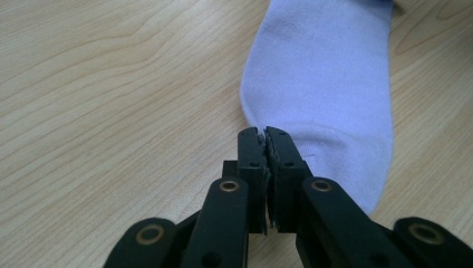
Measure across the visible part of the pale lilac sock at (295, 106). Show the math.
True size ≈ 7.7 cm
Opposite edges: (242, 106), (389, 106)
Size in the image = 389 − 242 = 147 px
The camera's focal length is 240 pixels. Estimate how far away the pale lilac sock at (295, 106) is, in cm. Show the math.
Distance from the camera = focal length × true size ÷ size in the image = 240 × 7.7 ÷ 147 = 12.6 cm
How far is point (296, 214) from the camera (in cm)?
7.5
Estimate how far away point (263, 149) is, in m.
0.10
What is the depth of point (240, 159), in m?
0.08
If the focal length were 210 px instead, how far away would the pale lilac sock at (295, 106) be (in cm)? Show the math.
Distance from the camera = focal length × true size ÷ size in the image = 210 × 7.7 ÷ 147 = 11.0 cm
